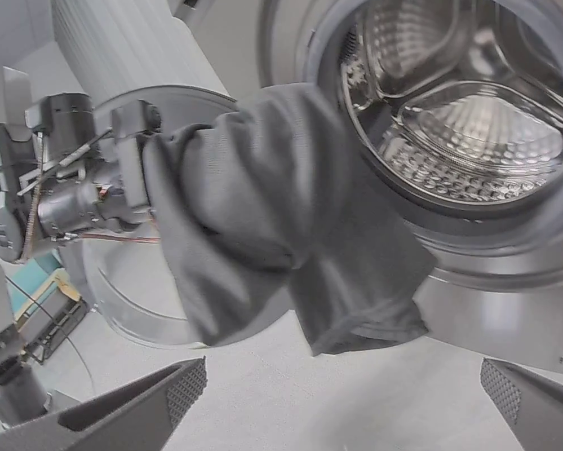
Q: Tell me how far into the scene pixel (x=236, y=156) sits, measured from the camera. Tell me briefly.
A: The camera is 16.1 cm from pixel (x=236, y=156).
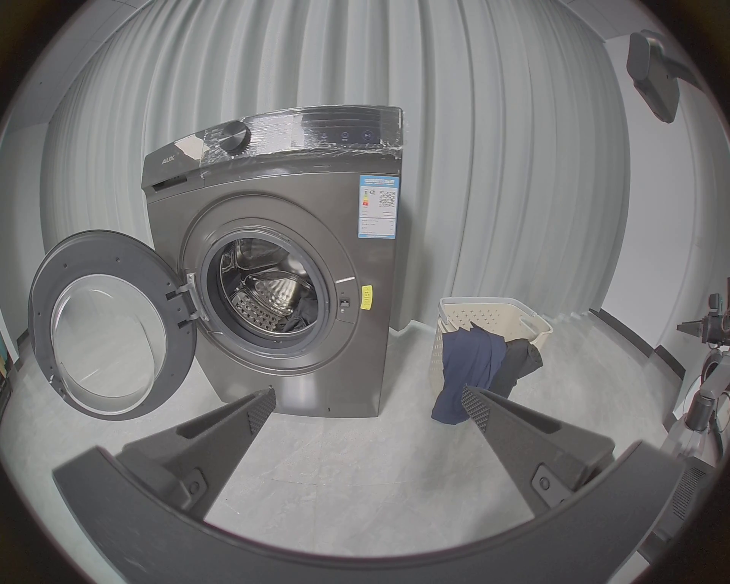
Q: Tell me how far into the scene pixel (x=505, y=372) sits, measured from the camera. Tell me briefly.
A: The camera is 48.7 cm from pixel (x=505, y=372).
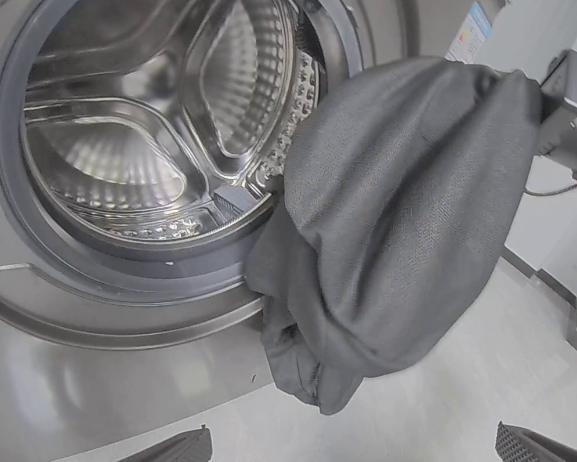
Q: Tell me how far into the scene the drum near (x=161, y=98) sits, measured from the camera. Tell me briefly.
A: The camera is 45.7 cm from the drum near (x=161, y=98).
